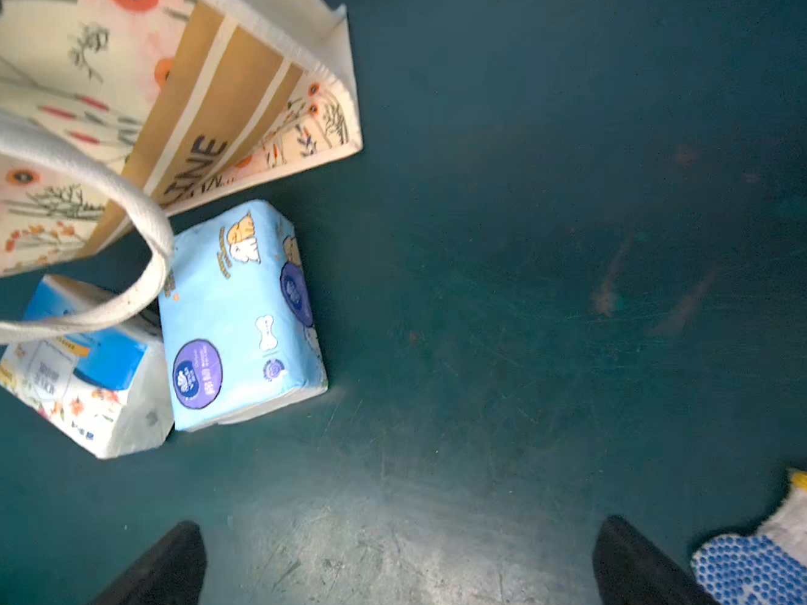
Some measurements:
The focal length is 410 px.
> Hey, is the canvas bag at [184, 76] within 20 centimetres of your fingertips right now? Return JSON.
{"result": false}
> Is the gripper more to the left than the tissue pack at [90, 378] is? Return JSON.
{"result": false}
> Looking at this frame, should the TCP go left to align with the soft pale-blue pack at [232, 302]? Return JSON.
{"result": true}
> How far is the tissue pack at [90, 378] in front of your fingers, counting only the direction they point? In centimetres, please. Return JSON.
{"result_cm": 18.6}
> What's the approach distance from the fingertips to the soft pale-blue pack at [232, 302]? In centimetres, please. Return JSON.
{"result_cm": 20.7}
